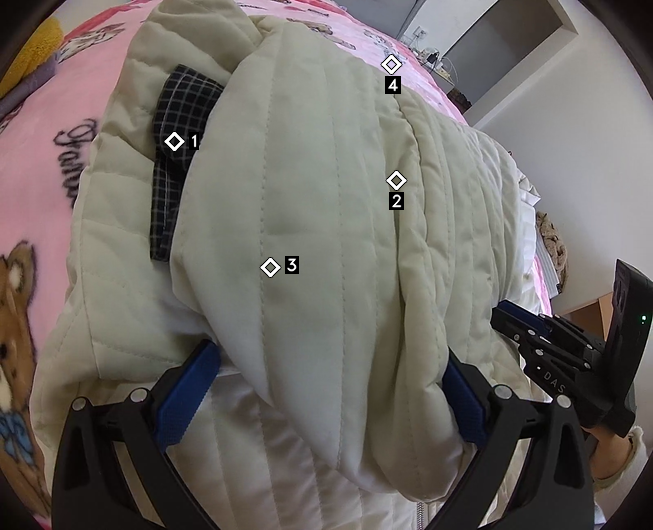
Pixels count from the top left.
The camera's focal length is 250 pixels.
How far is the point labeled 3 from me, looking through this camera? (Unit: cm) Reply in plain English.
The point labeled 3 is at a depth of 7.5 centimetres.
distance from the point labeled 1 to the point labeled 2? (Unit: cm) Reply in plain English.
The point labeled 2 lies at a distance from the point labeled 1 of about 10.9 centimetres.
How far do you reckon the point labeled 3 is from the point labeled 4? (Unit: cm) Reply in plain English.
distance from the point labeled 3 to the point labeled 4 is roughly 75.6 centimetres
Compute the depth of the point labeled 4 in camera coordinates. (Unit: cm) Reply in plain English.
The depth of the point labeled 4 is 50.0 centimetres.
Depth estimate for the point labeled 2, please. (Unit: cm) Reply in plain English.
The range from the camera to the point labeled 2 is 11.1 centimetres.
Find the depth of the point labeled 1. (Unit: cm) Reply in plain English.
Relative to the camera, the point labeled 1 sits at a depth of 9.4 centimetres.
